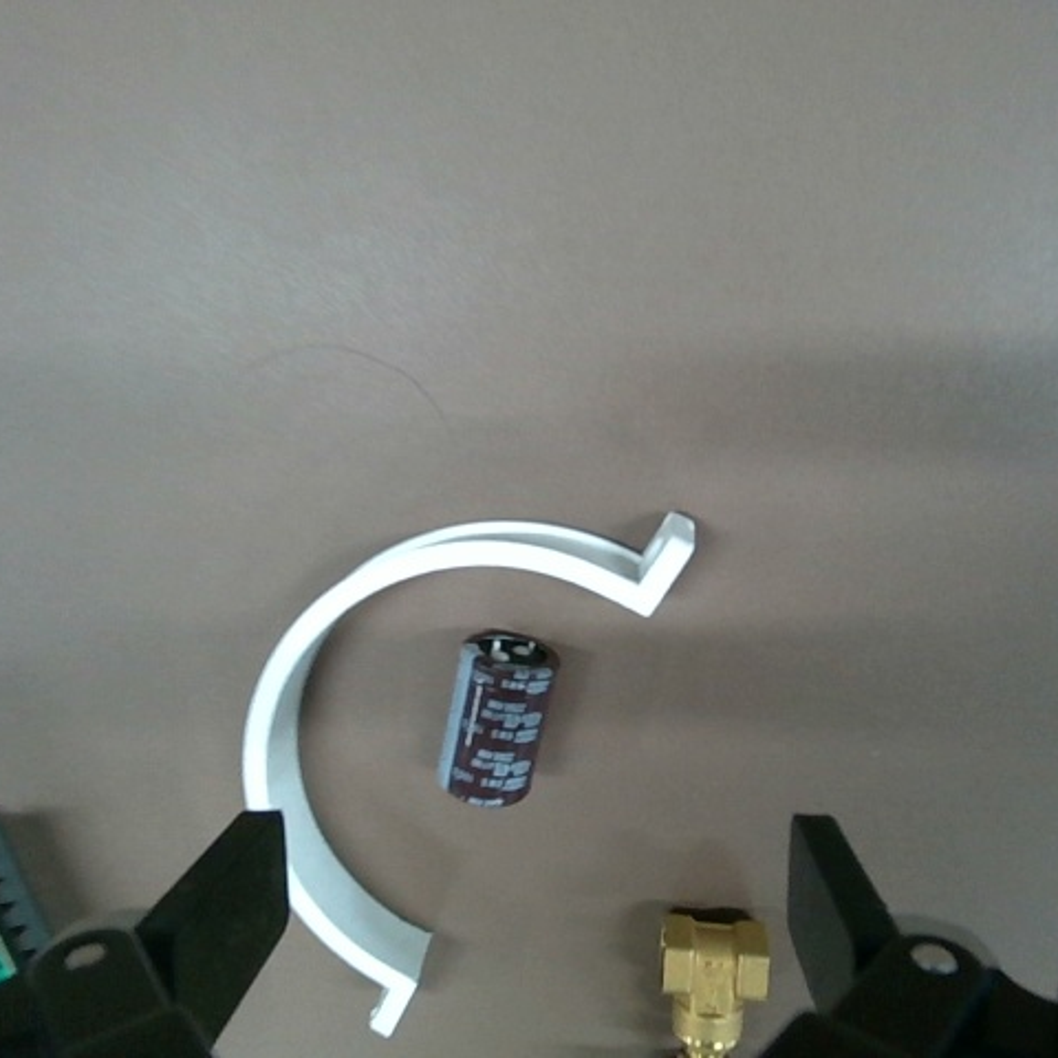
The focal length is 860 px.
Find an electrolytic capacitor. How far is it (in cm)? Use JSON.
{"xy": [501, 719], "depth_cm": 25.0}
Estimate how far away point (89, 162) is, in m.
0.248
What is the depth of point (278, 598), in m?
0.275
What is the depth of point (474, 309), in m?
0.252
